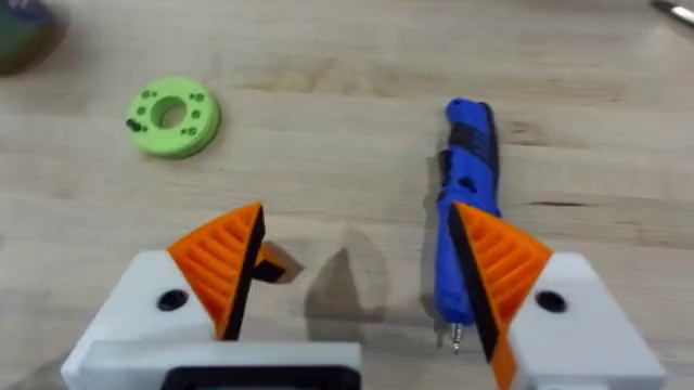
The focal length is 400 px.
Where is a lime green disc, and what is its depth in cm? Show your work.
Location: (171, 141)
Opposite edges: (143, 149), (203, 88)
Apparent size = √((203 − 143)² + (149 − 88)²) = 86 px
Real size ≈ 8.5 cm
Depth = focal length × real size / apparent size = 400 × 8.5 / 86 = 39.5 cm
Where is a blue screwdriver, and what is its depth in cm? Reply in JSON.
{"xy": [468, 158], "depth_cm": 35.1}
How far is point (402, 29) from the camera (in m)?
0.44
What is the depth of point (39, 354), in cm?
35.4
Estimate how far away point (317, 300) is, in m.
0.36
